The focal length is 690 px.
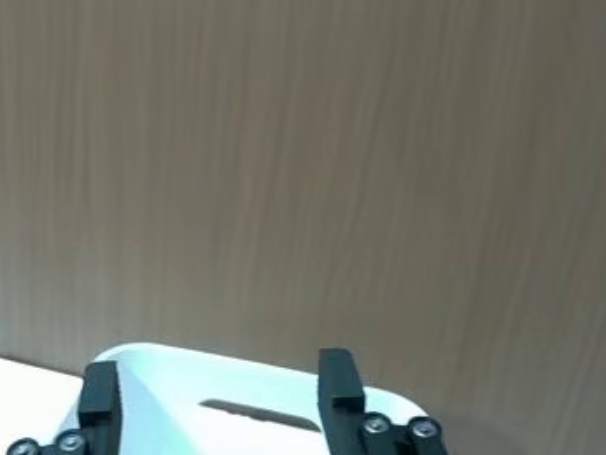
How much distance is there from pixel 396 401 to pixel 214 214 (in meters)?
0.161

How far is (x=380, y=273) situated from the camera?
45.9 centimetres

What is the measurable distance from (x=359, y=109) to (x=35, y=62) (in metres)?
0.212

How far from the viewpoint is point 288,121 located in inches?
16.63

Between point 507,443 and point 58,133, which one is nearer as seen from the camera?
point 58,133

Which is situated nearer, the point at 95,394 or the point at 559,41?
the point at 95,394

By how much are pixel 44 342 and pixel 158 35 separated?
26.9cm

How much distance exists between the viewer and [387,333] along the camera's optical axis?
1.566 ft

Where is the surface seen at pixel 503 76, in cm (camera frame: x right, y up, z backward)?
(10.9, 8.4, -39.2)

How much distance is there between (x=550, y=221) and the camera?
1.394ft

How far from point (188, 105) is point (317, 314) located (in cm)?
16.6

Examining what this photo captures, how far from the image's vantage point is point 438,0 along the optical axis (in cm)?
37.9

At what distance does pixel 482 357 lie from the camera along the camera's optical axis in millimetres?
473

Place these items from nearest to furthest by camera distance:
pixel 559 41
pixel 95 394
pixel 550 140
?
1. pixel 95 394
2. pixel 559 41
3. pixel 550 140

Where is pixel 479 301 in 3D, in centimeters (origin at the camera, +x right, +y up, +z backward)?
(10.8, -4.5, -45.6)

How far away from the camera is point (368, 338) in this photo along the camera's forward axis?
1.582 feet

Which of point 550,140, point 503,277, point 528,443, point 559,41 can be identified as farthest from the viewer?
point 528,443

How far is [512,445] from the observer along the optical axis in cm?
50.0

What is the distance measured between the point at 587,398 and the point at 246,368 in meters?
0.223

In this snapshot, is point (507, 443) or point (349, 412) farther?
point (507, 443)

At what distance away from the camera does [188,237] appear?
0.470 meters

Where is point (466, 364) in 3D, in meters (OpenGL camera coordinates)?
(0.104, -0.088, -0.478)

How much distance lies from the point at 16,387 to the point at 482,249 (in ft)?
1.174
